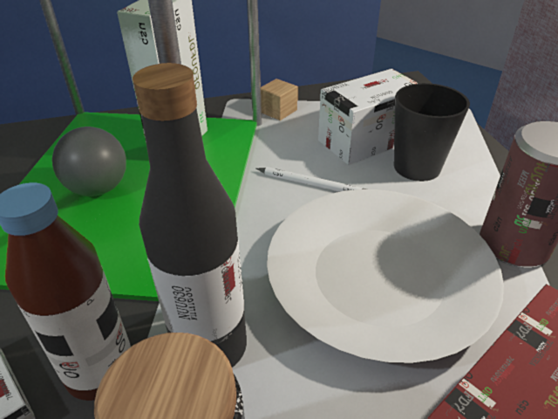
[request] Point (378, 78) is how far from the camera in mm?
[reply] 592
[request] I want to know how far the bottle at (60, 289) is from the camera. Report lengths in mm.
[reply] 280
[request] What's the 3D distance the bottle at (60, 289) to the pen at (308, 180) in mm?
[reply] 318
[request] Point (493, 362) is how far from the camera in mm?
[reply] 294
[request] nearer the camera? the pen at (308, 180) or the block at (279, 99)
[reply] pen
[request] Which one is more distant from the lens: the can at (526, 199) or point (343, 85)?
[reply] point (343, 85)
